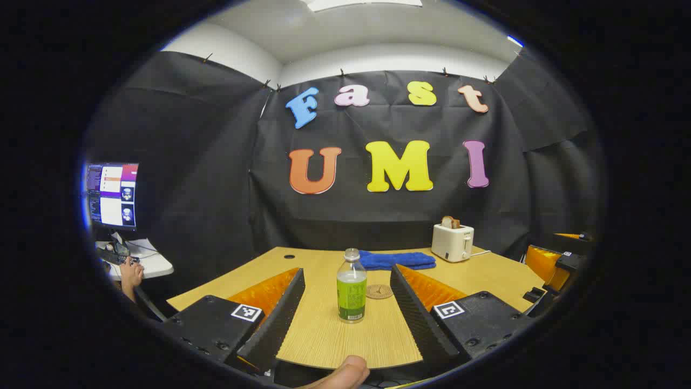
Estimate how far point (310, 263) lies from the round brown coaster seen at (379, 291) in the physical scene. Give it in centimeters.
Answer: 31.8 centimeters
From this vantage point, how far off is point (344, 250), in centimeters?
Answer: 81.2 centimeters
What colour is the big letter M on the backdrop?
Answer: The letter M is yellow.
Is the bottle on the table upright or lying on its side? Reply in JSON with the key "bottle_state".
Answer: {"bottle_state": "upright"}
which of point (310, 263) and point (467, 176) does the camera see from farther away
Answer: point (467, 176)
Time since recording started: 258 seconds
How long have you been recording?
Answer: 258 seconds
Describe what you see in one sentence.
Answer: Two gripper jaws reach over a wooden table holding a bottle, a round coaster, a blue cloth and a toaster, with colourful letters spelling "Fast UMI" on a black backdrop behind.
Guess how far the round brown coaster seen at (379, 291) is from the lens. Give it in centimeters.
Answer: 41.6 centimeters
